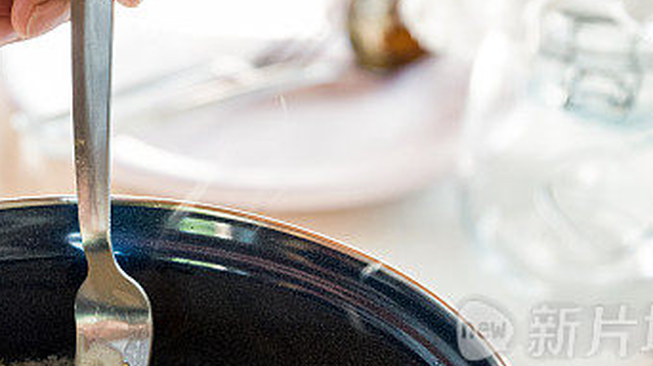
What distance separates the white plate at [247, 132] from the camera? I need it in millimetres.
1042 mm
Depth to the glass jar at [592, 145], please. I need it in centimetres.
103.5 cm
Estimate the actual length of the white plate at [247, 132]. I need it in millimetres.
192 mm
